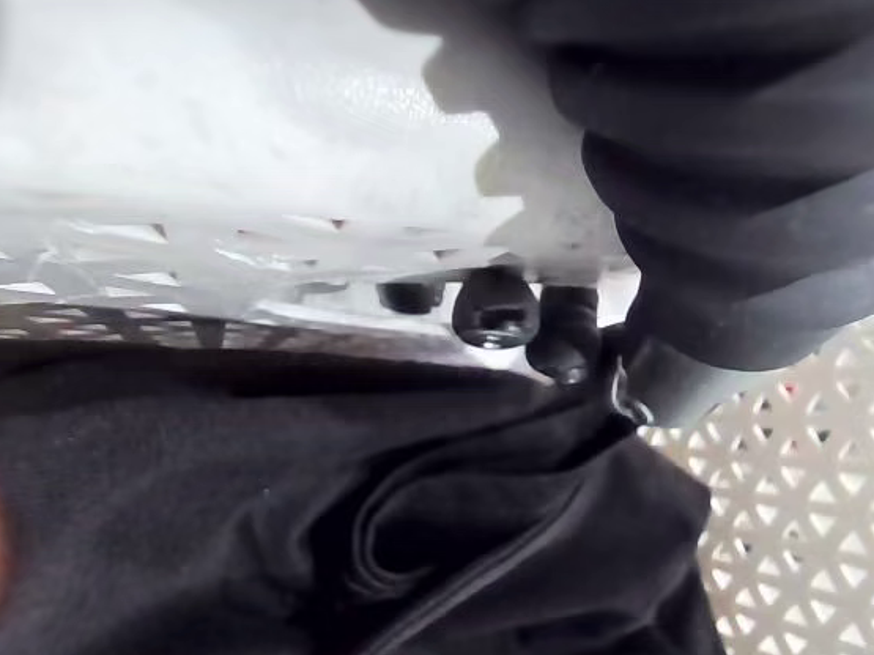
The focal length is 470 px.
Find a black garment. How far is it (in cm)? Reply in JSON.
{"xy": [451, 580], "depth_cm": 12.2}
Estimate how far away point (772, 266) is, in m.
0.058
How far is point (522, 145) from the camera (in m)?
0.075
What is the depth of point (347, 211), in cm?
9.3
